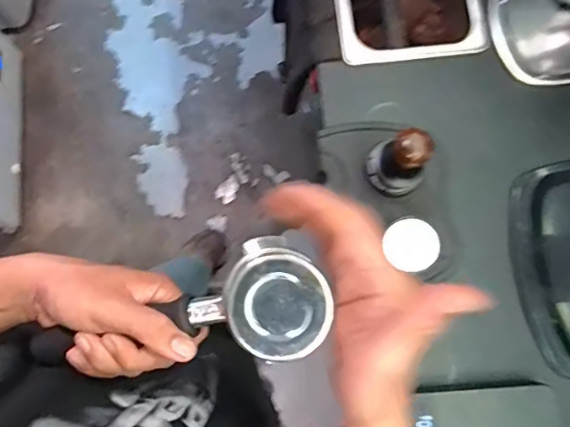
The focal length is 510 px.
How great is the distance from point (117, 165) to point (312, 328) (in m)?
1.432

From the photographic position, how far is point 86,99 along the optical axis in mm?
1631

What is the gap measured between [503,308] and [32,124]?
58.82 inches

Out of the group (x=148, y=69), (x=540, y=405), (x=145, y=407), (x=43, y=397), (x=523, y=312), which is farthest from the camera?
(x=148, y=69)

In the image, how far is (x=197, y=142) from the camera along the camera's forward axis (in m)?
1.618

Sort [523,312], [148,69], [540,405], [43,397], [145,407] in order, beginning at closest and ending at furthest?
[43,397]
[145,407]
[540,405]
[523,312]
[148,69]

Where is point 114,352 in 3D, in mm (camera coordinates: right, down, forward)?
(-120, 97, 347)

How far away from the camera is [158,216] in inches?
60.94

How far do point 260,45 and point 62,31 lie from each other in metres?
0.678

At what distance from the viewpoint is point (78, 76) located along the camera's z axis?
5.397ft

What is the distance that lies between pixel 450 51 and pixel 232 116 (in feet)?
3.498

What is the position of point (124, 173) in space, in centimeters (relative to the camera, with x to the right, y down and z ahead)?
(-51.1, -12.8, 157.1)

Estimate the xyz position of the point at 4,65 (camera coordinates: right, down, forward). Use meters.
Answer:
(-0.849, -0.448, 1.478)

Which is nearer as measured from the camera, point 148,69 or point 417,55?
point 417,55

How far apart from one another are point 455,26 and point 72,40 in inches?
54.62

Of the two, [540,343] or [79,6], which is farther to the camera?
[79,6]

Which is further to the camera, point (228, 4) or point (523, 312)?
point (228, 4)

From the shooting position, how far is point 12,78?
1508 mm

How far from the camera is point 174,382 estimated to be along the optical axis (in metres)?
0.429

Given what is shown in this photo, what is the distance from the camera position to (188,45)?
5.519ft

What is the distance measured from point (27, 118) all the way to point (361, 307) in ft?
5.193

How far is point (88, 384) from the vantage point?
0.364 meters

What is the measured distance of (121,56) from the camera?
1686 mm
